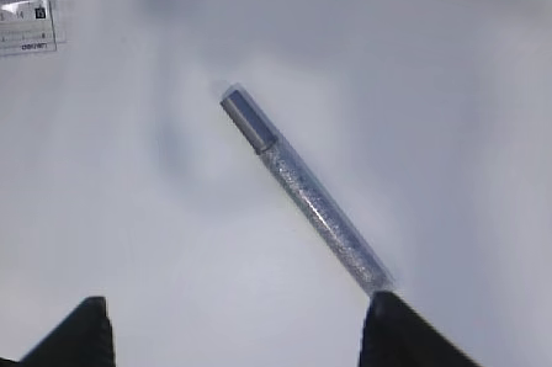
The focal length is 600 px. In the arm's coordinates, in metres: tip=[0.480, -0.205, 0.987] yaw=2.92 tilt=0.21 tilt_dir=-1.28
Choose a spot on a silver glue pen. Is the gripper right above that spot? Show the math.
Silver glue pen: at (279, 155)
Going straight down, the gripper lands at: (264, 148)
Error right in the image: about 0.007 m
Error up in the image: about -0.005 m
Image right, in the arm's axes = (cos(yaw), sin(yaw)) = (cos(2.92), sin(2.92)) = (-0.976, 0.220)
Image up, in the arm's axes = (-sin(yaw), cos(yaw)) = (-0.220, -0.976)
Move = error right * image right + error up * image up = 0.007 * (-0.976, 0.220) + (-0.005) * (-0.220, -0.976) = (-0.006, 0.006) m
New position = tip + move = (0.480, -0.205) + (-0.006, 0.006) = (0.474, -0.199) m
Length of the move = sqrt((-0.006)^2 + 0.006^2) = 0.008 m
Lined up (within 0.02 m)? 0.008 < 0.02, so yes
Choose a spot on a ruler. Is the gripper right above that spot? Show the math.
Ruler: at (16, 20)
Going straight down, the gripper lands at: (264, 148)
Error right in the image: about -0.126 m
Error up in the image: about 0.061 m
Image right, in the arm's axes = (cos(yaw), sin(yaw)) = (cos(2.92), sin(2.92)) = (-0.976, 0.220)
Image up, in the arm's axes = (-sin(yaw), cos(yaw)) = (-0.220, -0.976)
Move = error right * image right + error up * image up = -0.126 * (-0.976, 0.220) + 0.061 * (-0.220, -0.976) = (0.110, -0.087) m
New position = tip + move = (0.480, -0.205) + (0.110, -0.087) = (0.590, -0.292) m
Length of the move = sqrt(0.110^2 + (-0.087)^2) = 0.140 m
Lined up (within 0.02 m)? 0.140 >= 0.02, so no
